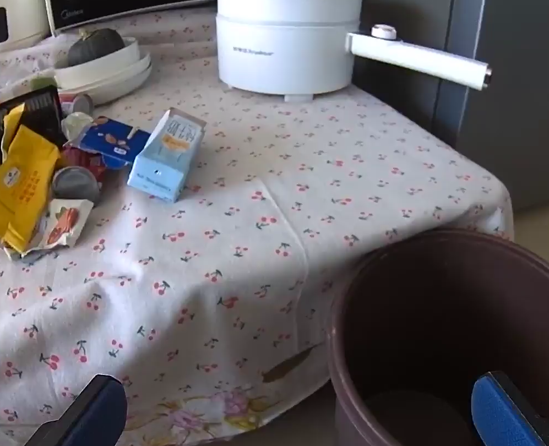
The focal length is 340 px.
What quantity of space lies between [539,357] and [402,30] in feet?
1.898

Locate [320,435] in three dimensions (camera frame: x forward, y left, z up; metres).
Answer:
(0.456, -0.060, -0.290)

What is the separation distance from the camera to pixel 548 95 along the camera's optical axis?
589 mm

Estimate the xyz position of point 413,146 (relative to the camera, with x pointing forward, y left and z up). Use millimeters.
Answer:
(442, -171, 97)

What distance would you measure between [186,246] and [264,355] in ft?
0.400

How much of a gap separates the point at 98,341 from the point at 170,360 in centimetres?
6.0

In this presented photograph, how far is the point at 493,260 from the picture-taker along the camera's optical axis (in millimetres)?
344

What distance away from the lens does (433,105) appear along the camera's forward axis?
57.9 centimetres

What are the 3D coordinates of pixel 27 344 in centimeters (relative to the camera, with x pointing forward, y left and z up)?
(23.8, 19.4, -9.0)

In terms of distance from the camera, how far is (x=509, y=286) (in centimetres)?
34.1

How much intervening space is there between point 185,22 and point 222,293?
614 millimetres

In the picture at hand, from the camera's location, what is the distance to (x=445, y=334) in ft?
1.346

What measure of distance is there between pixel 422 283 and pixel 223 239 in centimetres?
21.0

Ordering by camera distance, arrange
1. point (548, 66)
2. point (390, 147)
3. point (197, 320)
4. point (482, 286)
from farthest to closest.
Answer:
1. point (548, 66)
2. point (390, 147)
3. point (482, 286)
4. point (197, 320)

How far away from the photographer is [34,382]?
0.237m

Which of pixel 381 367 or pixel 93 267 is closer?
pixel 93 267

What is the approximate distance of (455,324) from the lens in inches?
15.71

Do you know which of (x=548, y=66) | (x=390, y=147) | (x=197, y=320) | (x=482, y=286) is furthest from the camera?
(x=548, y=66)

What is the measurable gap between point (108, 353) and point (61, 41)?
2.047 feet

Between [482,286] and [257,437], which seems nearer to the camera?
[482,286]

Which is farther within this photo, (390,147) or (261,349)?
(390,147)

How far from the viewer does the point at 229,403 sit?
343 mm

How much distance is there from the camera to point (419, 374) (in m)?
0.454
